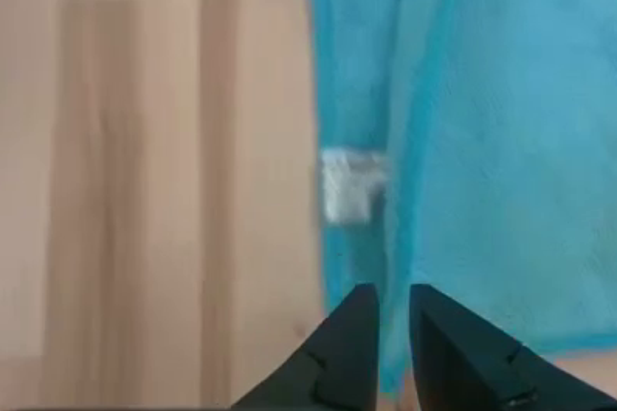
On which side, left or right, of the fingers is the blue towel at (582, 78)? right
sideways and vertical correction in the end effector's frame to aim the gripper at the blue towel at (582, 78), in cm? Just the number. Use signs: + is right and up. [7.0, 4.0]
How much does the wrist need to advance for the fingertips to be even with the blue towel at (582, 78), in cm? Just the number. 7.8
